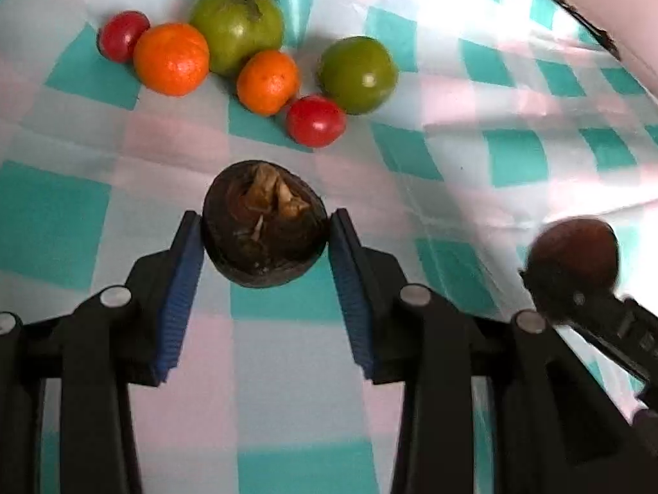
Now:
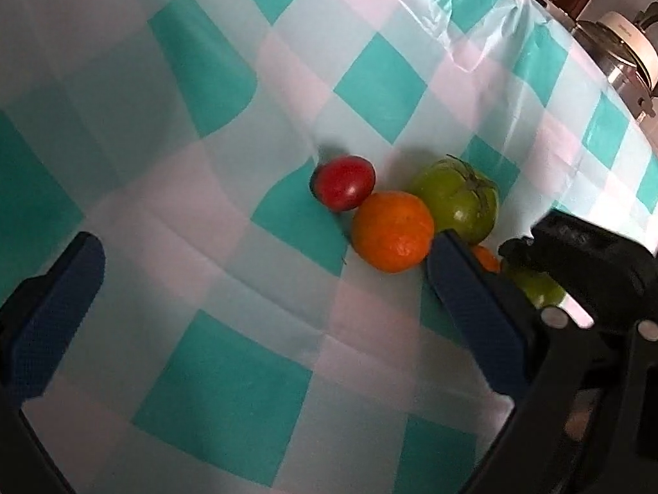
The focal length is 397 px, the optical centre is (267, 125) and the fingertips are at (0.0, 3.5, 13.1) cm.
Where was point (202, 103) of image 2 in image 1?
out of view
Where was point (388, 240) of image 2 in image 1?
[159, 63]
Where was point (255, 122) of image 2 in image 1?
[33, 13]
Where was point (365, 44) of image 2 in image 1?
out of view
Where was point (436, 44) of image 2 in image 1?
out of view
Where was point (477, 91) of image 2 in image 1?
out of view
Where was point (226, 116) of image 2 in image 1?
[4, 15]
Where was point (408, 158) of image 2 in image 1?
[188, 2]
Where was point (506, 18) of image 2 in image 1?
out of view
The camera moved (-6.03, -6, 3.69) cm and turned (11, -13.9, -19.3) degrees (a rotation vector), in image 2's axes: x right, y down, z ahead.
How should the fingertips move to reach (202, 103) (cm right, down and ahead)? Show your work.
Same point in image 1: out of view, so can't triangulate
Depth ≈ 15.4 cm
Right of the camera = (x - centre x) · depth / focal length = (202 - 267) · 15.4 / 397 = -2.5 cm
Down from the camera = (y - centre y) · depth / focal length = (103 - 125) · 15.4 / 397 = -0.9 cm
Offset = (right, down, depth) - fingertips = (-2.5, -0.9, 15.4) - (0.0, 3.5, 13.1) = (-2.5, -4.4, 2.3) cm
Is that point where the fingertips would close? no
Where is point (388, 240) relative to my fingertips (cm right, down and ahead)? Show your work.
Same point in image 1: (159, 63)
Lens distortion: too large to triangulate
Depth ≈ 18.8 cm
Right of the camera ≈ 6.1 cm
Down from the camera ≈ 5.8 cm
Offset = (right, down, depth) - fingertips = (6.1, 5.8, 18.8) - (0.0, 3.5, 13.1) = (6.1, 2.3, 5.7) cm
Is that point where the fingertips would close? no
